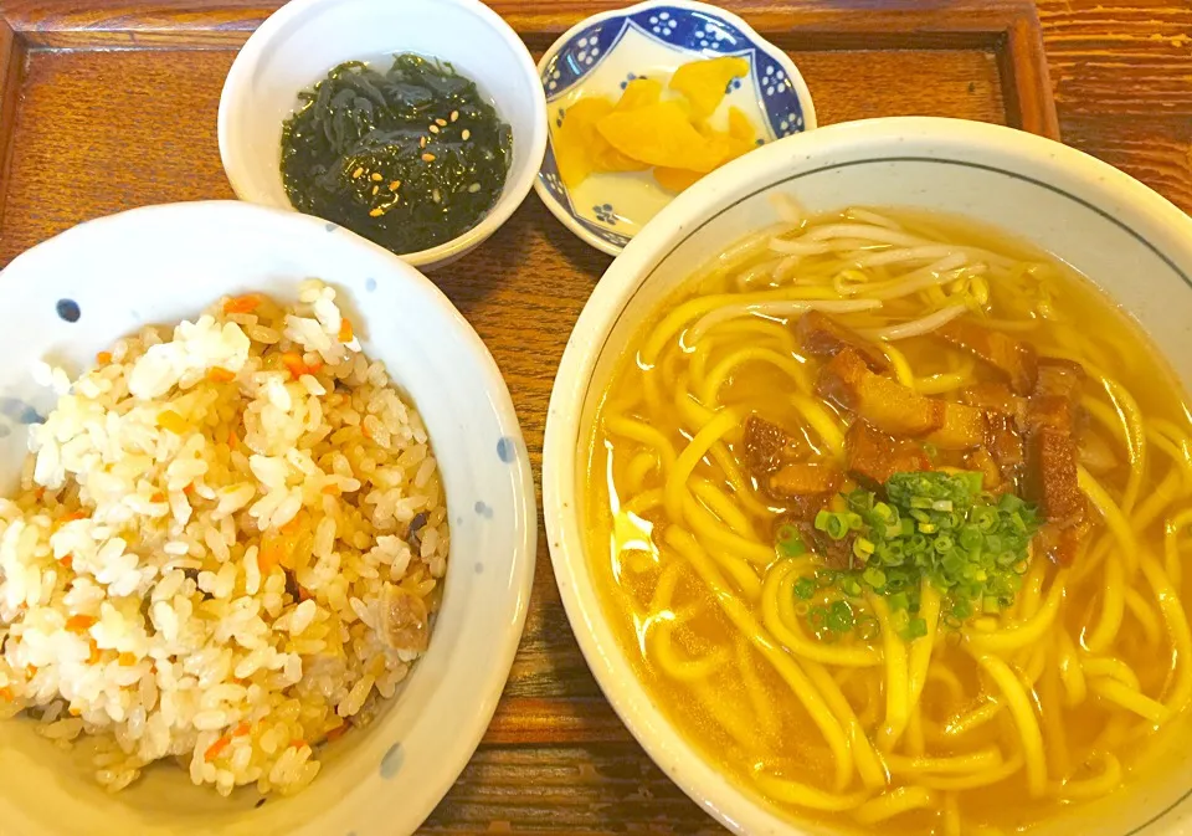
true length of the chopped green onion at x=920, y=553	2.4 inches
